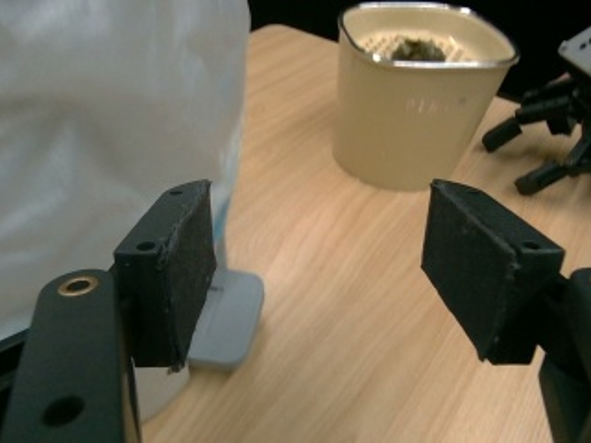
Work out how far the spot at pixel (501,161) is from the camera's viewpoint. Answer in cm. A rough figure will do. ~44 cm
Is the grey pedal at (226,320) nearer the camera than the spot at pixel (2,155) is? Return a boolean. false
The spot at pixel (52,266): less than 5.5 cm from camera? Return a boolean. false
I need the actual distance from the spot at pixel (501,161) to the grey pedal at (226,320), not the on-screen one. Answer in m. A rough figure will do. ~0.35 m
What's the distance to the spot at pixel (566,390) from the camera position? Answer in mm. ~68 mm
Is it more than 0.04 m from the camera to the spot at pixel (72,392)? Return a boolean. true
